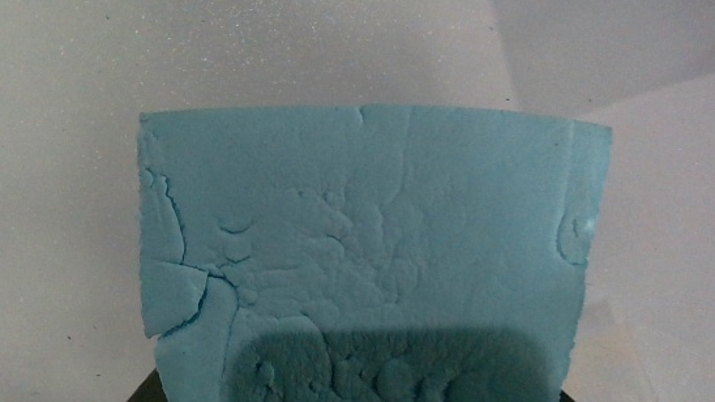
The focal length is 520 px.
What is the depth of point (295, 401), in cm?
6.7
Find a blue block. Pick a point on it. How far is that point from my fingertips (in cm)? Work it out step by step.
Where the fingertips would meet: pixel (338, 328), depth: about 10.0 cm
Blue block: pixel (363, 286), depth: about 6.6 cm
Forward = object depth - fingertip depth = 6.6 - 10.0 = -3.4 cm
Right of the fingertips: about 0.0 cm
Down from the fingertips: about -1.3 cm
Distance = sqrt(forward^2 + right^2 + down^2) = sqrt((-3.4)^2 + 0.0^2 + (-1.3)^2) = 3.6 cm
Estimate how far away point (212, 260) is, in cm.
6.7
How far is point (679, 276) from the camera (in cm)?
13.1
